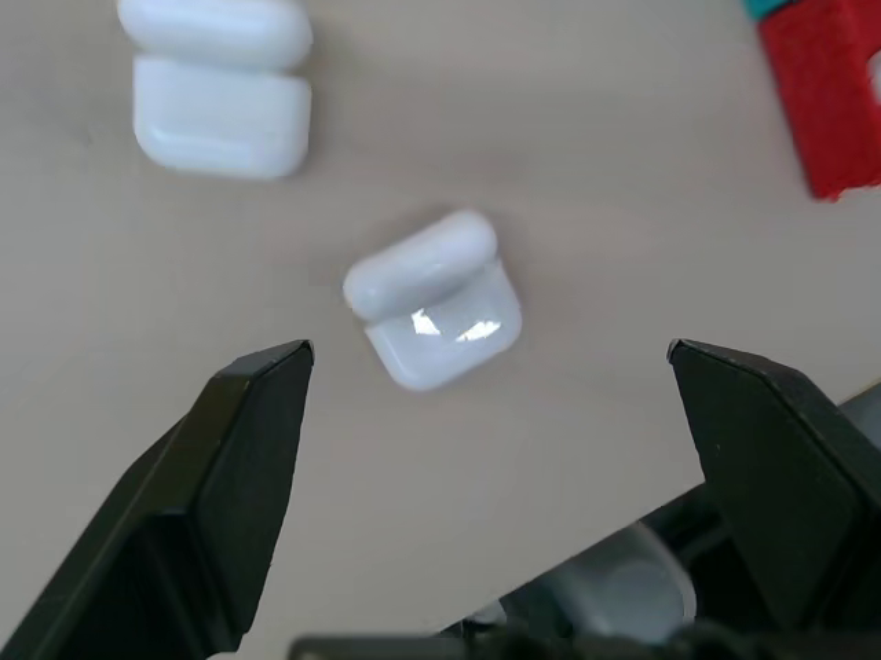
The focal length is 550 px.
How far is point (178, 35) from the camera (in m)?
0.138
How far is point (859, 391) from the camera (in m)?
0.219
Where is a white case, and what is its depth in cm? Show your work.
Pixel: (435, 297)
Opposite edges: (370, 339), (504, 271)
Span in pixels = sqrt((504 - 370)^2 + (339 - 271)^2) = 150 px
Actual span ≈ 4.8 cm
Distance from the camera = focal length * actual span / span in pixels = 550 * 4.8 / 150 = 17.6 cm
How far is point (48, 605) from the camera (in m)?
0.054
